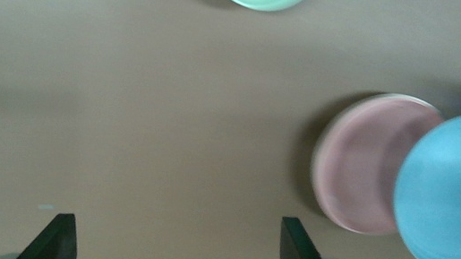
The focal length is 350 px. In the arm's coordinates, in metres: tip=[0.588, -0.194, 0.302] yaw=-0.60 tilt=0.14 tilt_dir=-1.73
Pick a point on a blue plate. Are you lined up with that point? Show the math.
Blue plate: pixel (439, 190)
Where the gripper would land: (179, 103)
Offset right in the image ≈ 0.325 m
Offset up in the image ≈ -0.110 m
Image right, in the arm's axes = (cos(yaw), sin(yaw)) = (cos(-0.60), sin(-0.60)) = (0.825, -0.565)
Image up, in the arm's axes = (-sin(yaw), cos(yaw)) = (0.565, 0.825)
Move = offset right · image right + offset up · image up = 0.325 · (0.825, -0.565) + (-0.110) · (0.565, 0.825) = (0.206, -0.274) m
New position = tip + move = (0.588, -0.194) + (0.206, -0.274) = (0.794, -0.468) m
Length of the move = √(0.206² + (-0.274)²) = 0.343 m
Lined up (within 0.02 m)? 0.343 ≥ 0.02, so no
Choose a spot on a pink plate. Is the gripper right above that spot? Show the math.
Pink plate: pixel (362, 150)
Where the gripper would land: (179, 103)
Offset right in the image ≈ 0.245 m
Offset up in the image ≈ -0.069 m
Image right, in the arm's axes = (cos(yaw), sin(yaw)) = (cos(-0.60), sin(-0.60)) = (0.825, -0.565)
Image up, in the arm's axes = (-sin(yaw), cos(yaw)) = (0.565, 0.825)
Move = offset right · image right + offset up · image up = 0.245 · (0.825, -0.565) + (-0.069) · (0.565, 0.825) = (0.163, -0.195) m
New position = tip + move = (0.588, -0.194) + (0.163, -0.195) = (0.751, -0.389) m
Length of the move = √(0.163² + (-0.195)²) = 0.254 m
Lined up (within 0.02 m)? 0.254 ≥ 0.02, so no
